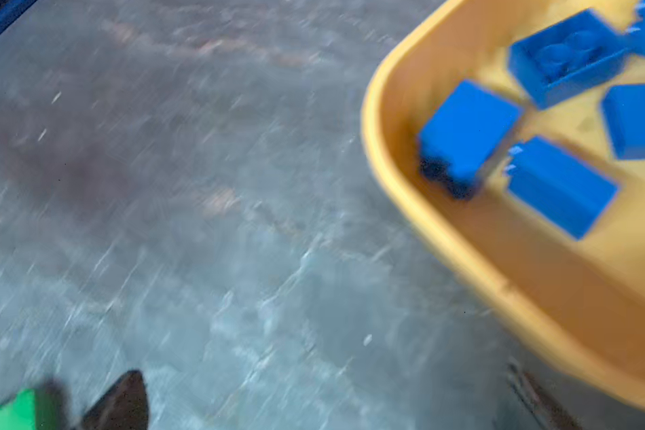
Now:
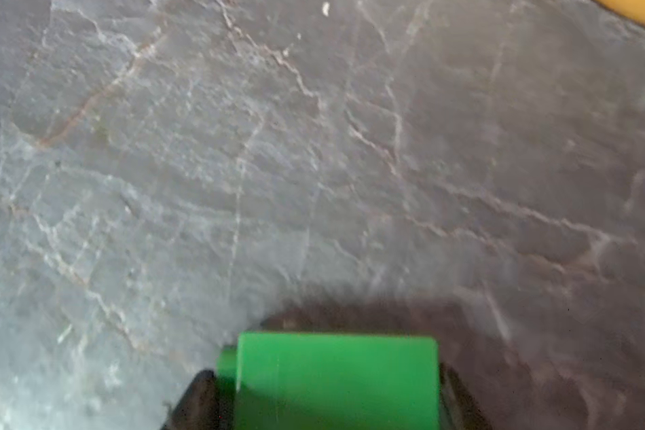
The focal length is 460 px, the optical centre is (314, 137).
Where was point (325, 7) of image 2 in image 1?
[367, 338]
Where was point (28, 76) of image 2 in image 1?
[198, 374]
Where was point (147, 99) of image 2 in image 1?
[261, 397]
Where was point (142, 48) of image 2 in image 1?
[260, 360]
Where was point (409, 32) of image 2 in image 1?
[419, 361]
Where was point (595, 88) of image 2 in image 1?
hidden
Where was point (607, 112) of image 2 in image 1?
out of view
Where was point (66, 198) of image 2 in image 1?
out of view
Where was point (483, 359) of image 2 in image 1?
out of view
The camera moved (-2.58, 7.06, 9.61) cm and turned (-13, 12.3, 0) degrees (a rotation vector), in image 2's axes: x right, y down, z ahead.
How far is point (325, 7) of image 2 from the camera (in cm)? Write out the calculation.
Same point in image 1: (367, 338)
Lens distortion: small, but non-square pixels can throw off triangulation
Depth by eye ~ 12.9 cm
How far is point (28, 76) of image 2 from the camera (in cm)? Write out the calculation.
Same point in image 1: (198, 374)
Lens distortion: small, but non-square pixels can throw off triangulation
Depth by eye ~ 12.3 cm
